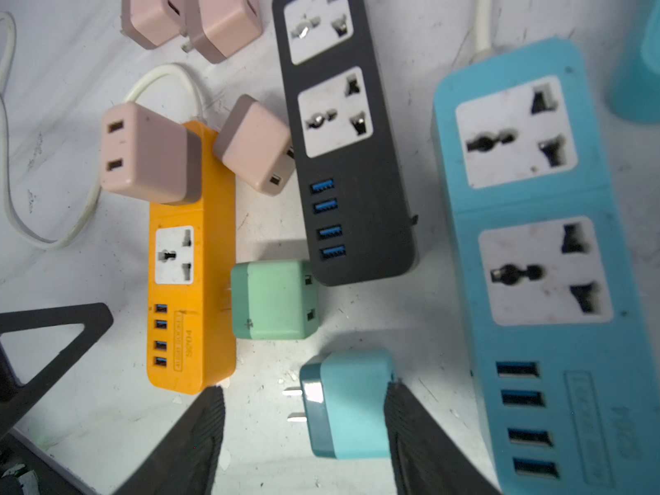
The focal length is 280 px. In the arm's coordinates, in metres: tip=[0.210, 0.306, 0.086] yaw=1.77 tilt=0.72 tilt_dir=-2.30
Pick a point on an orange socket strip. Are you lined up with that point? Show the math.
Orange socket strip: pixel (189, 334)
Going straight down, the gripper lands at: (342, 358)
Offset right in the picture ~ -0.094 m
Offset up in the picture ~ 0.004 m
Picture right, in the arm's axes = (cos(yaw), sin(yaw)) = (cos(1.77), sin(1.77)) = (-0.198, 0.980)
Picture up, in the arm's axes = (-sin(yaw), cos(yaw)) = (-0.980, -0.198)
Move = offset right * picture right + offset up * picture up = -0.094 * (-0.198, 0.980) + 0.004 * (-0.980, -0.198) = (0.015, -0.093) m
Goal = tip + move = (0.210, 0.306) + (0.015, -0.093) = (0.225, 0.213) m
Length of the move = sqrt(0.015**2 + (-0.093)**2) = 0.094 m
Lined up (within 0.02 m)? 0.094 >= 0.02, so no
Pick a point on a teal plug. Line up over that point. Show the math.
Teal plug: pixel (345, 380)
Going straight down, the gripper lands at: (342, 358)
Offset right in the picture ~ 0.002 m
Offset up in the picture ~ -0.009 m
Picture right, in the arm's axes = (cos(yaw), sin(yaw)) = (cos(1.77), sin(1.77)) = (-0.198, 0.980)
Picture up, in the arm's axes = (-sin(yaw), cos(yaw)) = (-0.980, -0.198)
Move = offset right * picture right + offset up * picture up = 0.002 * (-0.198, 0.980) + (-0.009) * (-0.980, -0.198) = (0.008, 0.004) m
Goal = tip + move = (0.210, 0.306) + (0.008, 0.004) = (0.218, 0.310) m
Length of the move = sqrt(0.008**2 + 0.004**2) = 0.009 m
Lined up before the move (within 0.02 m)? 0.009 < 0.02, so yes
